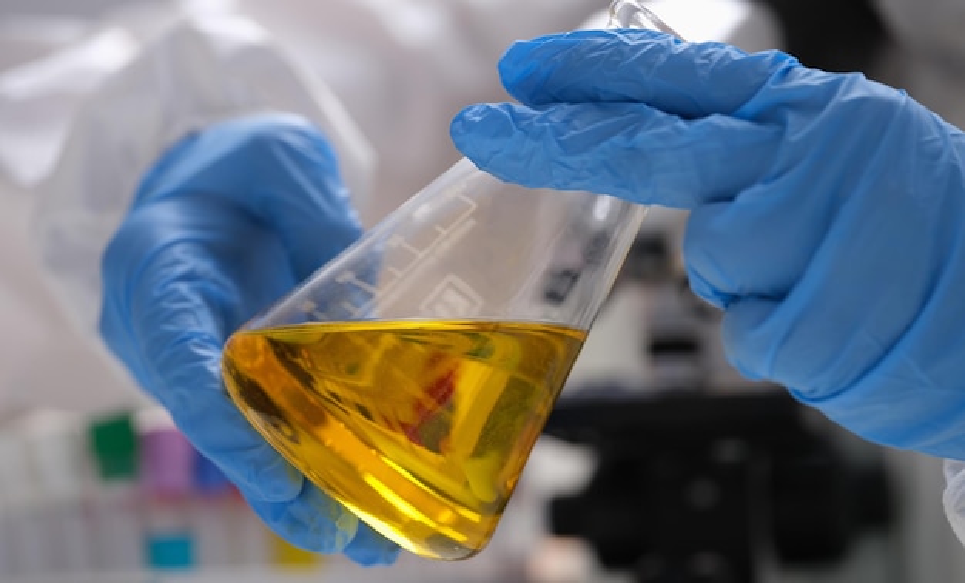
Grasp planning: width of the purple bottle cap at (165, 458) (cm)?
around 2.4 cm

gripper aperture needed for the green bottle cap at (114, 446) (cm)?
around 1.9 cm

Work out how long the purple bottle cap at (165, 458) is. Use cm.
around 3.7 cm

